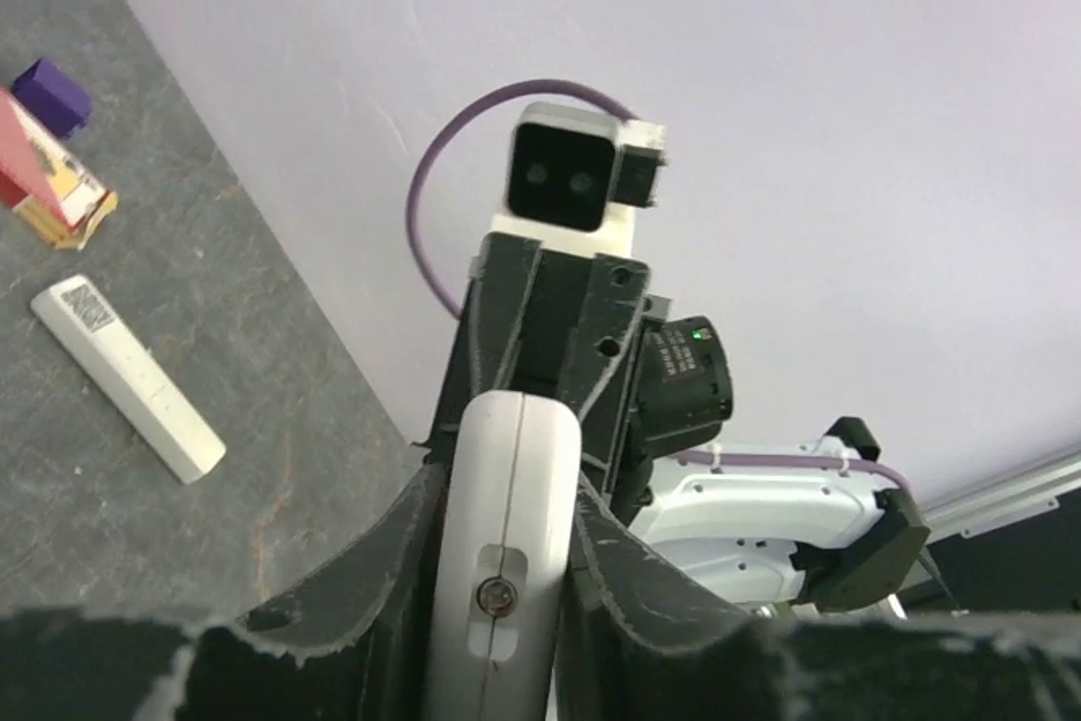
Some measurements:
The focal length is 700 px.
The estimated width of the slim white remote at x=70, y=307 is 4 cm.
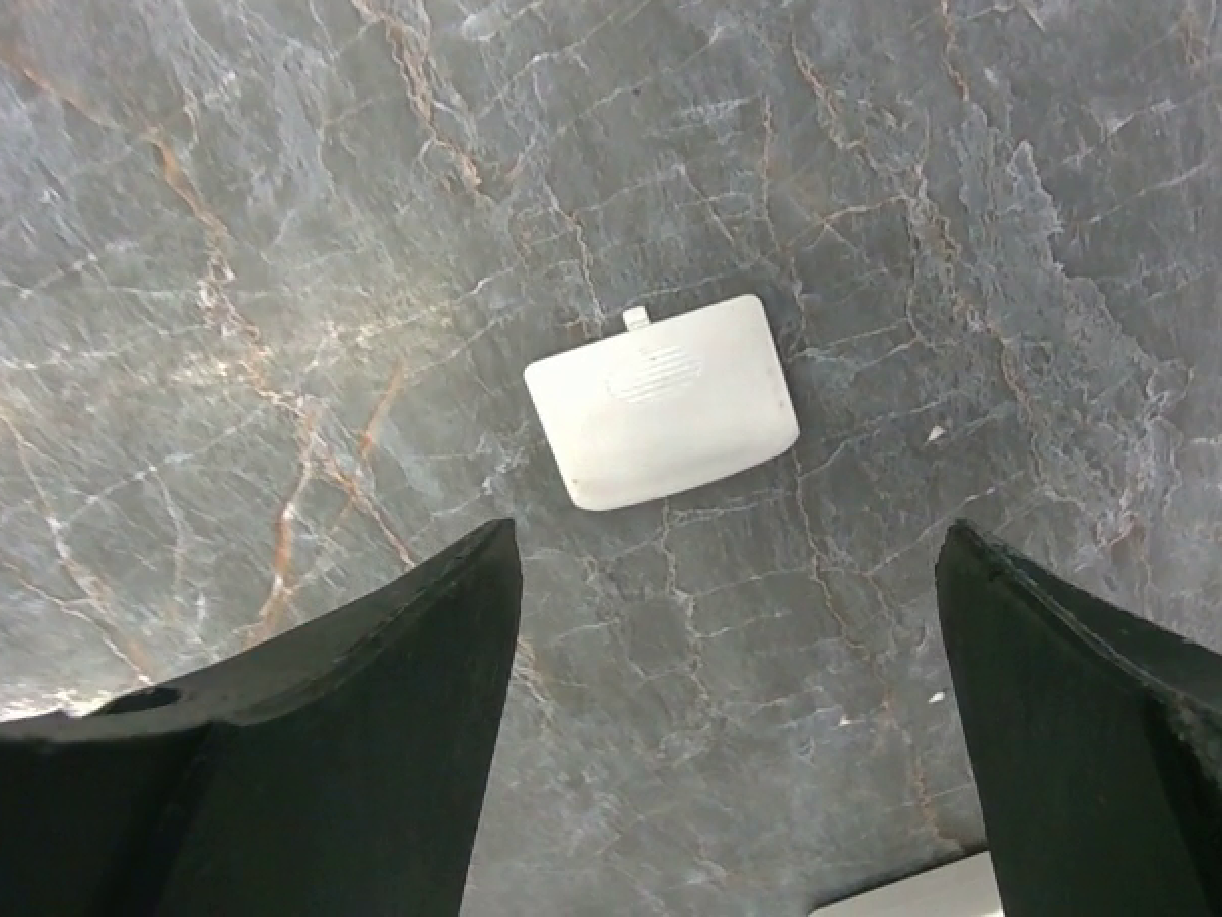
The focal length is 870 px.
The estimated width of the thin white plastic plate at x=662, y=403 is 3 cm.
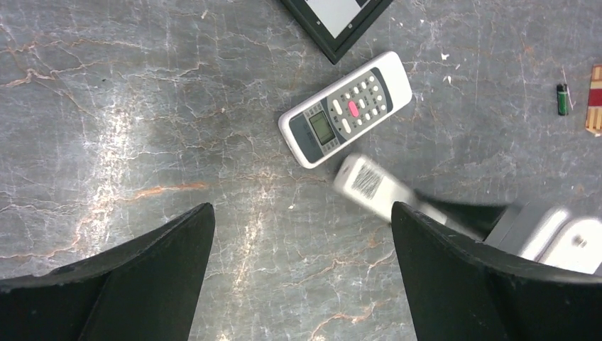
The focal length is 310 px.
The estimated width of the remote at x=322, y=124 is 5 cm.
